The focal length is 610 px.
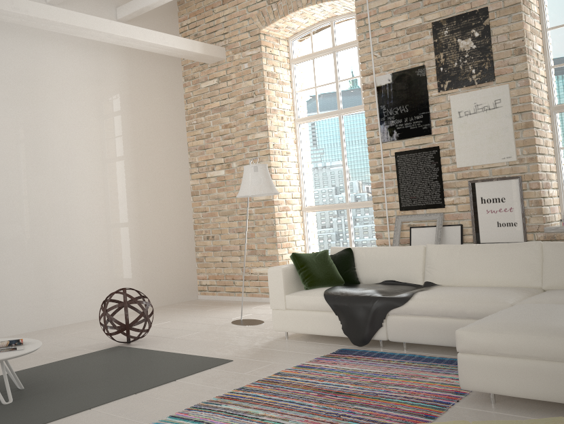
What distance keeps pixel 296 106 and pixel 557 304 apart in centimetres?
531

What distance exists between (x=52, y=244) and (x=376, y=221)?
393 cm

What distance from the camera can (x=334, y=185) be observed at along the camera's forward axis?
8573mm

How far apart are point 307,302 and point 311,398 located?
171 centimetres

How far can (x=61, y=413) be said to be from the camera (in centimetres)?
362

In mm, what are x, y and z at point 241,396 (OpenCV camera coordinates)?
(-259, 1174, 3901)

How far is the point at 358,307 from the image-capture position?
519 cm

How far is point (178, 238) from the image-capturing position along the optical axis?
8939mm

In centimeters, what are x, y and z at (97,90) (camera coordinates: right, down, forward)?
(-248, -164, 788)

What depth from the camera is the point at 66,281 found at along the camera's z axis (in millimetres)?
7284

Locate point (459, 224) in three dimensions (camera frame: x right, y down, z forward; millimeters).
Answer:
(1863, 129, 6872)

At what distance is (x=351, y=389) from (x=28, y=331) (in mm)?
4437

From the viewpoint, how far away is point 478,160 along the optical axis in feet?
22.1

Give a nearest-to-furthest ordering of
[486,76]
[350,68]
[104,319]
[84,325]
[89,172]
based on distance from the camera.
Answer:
[104,319], [486,76], [84,325], [89,172], [350,68]

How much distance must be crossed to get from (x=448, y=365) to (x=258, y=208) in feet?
14.2

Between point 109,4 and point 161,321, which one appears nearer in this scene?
point 161,321

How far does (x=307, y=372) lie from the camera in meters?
4.45

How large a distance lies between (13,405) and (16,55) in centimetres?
467

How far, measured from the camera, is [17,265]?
675 centimetres

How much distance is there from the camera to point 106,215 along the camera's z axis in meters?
7.87

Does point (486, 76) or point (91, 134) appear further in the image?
point (91, 134)

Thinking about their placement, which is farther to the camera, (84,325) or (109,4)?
(109,4)

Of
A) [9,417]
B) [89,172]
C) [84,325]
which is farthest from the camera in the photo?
[89,172]
